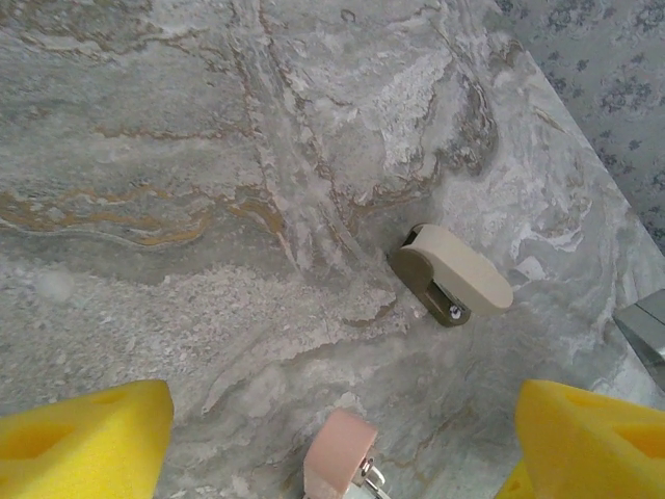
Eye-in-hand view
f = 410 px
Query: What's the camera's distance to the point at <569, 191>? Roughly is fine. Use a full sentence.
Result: Measured from the camera, the point at <569, 191> is 39 cm away.
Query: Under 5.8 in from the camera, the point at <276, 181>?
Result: No
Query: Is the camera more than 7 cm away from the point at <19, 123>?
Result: Yes
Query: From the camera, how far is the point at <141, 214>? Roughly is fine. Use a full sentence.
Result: Seen from the camera, the point at <141, 214> lies at a depth of 18 cm.
